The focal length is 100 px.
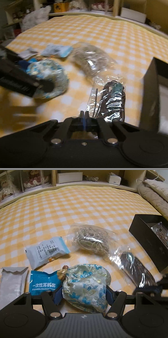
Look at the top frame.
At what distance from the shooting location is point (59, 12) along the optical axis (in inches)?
24.54

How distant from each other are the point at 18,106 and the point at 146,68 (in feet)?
1.154

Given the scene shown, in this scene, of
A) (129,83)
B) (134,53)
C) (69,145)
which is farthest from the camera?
(134,53)

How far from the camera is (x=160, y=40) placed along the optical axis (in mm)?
358

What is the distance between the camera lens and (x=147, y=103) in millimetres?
147

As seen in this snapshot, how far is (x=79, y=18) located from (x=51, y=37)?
0.852 ft

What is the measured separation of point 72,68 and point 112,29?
0.306 m

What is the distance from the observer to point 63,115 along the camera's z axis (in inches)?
6.56

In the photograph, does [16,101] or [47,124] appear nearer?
[47,124]

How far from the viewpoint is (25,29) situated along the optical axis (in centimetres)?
61.1

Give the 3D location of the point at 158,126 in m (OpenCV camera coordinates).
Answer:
(0.093, 0.051, 0.084)

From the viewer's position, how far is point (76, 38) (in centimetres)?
32.2

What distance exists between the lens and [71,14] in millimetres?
568

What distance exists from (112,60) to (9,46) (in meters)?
0.438

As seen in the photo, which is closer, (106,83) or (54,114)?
(54,114)

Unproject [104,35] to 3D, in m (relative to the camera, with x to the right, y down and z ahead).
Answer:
(0.079, -0.191, 0.340)

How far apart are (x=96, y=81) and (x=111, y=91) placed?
0.050 m

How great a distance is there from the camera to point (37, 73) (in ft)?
0.497

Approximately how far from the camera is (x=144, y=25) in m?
0.441

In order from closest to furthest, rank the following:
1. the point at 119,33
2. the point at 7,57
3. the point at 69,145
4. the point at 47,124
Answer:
the point at 69,145
the point at 47,124
the point at 7,57
the point at 119,33

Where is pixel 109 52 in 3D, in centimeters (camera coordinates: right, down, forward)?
(7.9, -9.9, 27.8)

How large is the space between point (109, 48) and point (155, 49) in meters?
0.216

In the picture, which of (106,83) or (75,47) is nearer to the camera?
(106,83)
